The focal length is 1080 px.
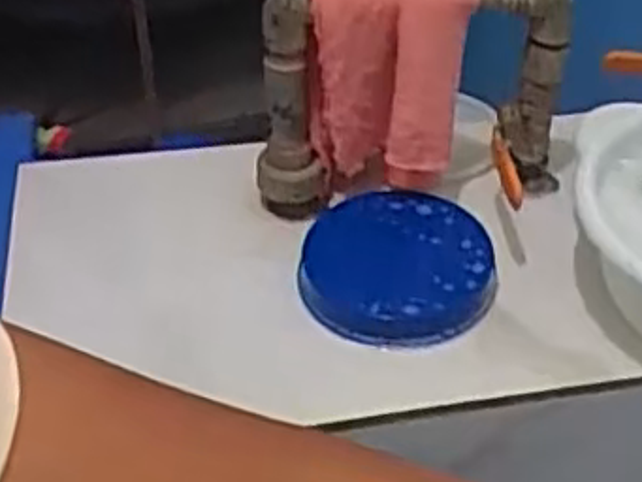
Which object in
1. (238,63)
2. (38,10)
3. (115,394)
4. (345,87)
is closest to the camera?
(115,394)

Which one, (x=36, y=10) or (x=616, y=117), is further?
(x=36, y=10)

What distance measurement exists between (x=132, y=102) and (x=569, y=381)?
1.239 m

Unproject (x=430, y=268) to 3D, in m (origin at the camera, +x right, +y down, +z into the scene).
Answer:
(0.067, 0.017, 0.663)

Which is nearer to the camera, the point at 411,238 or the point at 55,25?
the point at 411,238

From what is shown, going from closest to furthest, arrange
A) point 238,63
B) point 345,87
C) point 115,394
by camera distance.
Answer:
point 115,394
point 345,87
point 238,63

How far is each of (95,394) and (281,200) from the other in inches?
16.57

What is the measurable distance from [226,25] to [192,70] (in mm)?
158

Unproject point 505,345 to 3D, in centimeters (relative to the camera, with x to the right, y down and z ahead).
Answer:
(11.1, 6.3, 64.7)

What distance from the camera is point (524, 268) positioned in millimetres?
684

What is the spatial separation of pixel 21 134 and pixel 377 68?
74.2cm

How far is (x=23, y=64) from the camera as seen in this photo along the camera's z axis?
1.746 metres

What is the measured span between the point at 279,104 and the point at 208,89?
4.518 ft

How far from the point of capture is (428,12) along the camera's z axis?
651mm

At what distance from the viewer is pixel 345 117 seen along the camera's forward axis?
66.5 cm

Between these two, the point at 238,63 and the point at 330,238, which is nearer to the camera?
the point at 330,238

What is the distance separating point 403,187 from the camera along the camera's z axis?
0.708 metres

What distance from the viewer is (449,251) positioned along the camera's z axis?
674 millimetres

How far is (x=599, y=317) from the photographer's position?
2.183 ft

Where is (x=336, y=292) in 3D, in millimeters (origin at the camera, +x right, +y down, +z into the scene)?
(9, 31, 639)

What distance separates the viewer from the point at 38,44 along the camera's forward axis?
1735 mm

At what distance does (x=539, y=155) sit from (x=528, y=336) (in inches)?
5.20

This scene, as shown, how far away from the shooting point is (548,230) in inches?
27.77
